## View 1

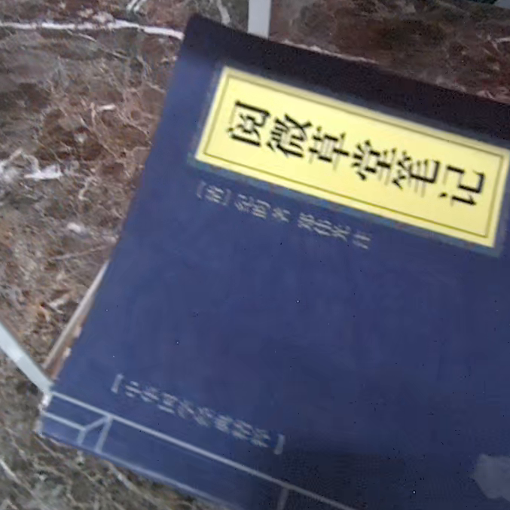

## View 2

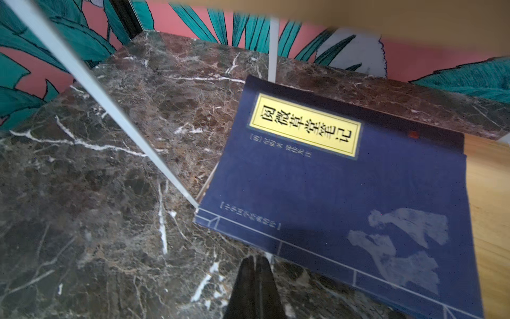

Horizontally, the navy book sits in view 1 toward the right.
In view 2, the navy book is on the right.
